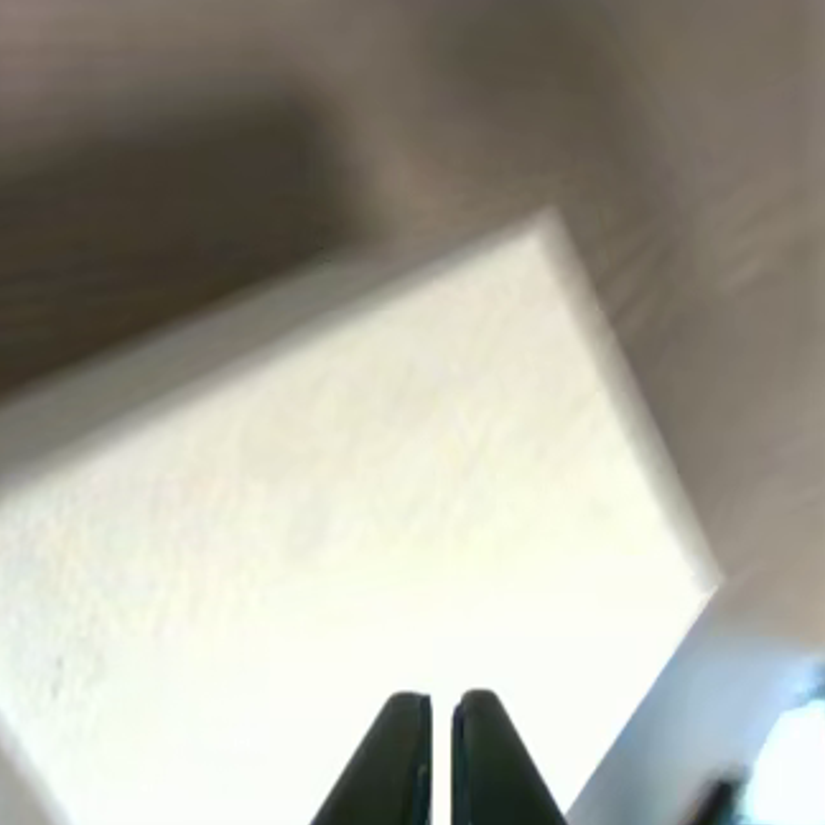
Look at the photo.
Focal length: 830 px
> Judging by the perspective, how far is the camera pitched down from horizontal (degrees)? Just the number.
43
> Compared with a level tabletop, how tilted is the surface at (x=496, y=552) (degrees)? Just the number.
6
